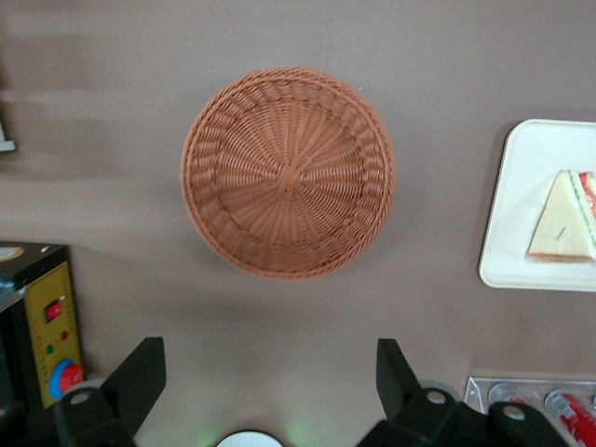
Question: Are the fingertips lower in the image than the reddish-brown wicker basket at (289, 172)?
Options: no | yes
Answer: yes

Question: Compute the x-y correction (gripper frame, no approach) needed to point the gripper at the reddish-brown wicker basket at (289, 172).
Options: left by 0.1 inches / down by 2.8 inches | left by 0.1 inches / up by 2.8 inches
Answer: left by 0.1 inches / up by 2.8 inches

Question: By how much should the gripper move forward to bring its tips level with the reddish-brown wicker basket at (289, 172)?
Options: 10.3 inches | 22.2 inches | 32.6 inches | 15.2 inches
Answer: 15.2 inches

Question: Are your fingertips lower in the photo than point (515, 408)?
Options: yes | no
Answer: no

